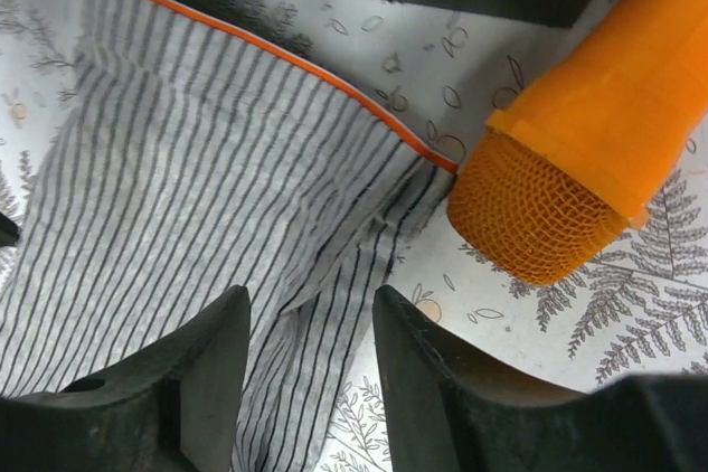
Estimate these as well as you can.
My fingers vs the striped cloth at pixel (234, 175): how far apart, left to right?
Left 1.2 in.
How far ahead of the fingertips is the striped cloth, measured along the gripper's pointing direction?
2.3 in.
